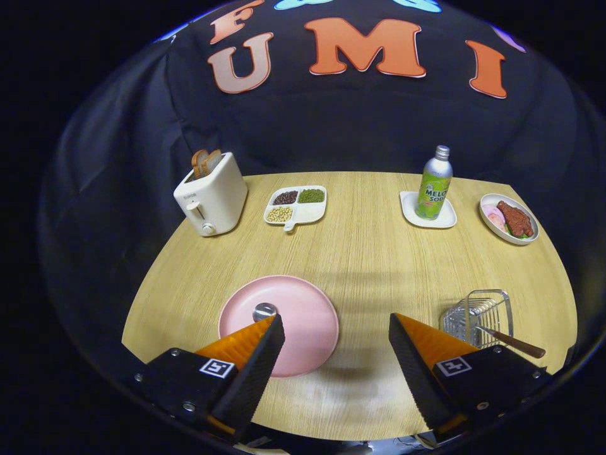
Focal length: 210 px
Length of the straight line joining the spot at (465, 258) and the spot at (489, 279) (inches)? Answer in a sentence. I get 3 inches.
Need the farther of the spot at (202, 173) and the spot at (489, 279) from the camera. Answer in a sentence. My answer is the spot at (202, 173).
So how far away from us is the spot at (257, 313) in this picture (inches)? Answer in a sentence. I'd say 12 inches.
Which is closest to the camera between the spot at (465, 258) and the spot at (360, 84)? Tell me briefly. Closer: the spot at (465, 258)
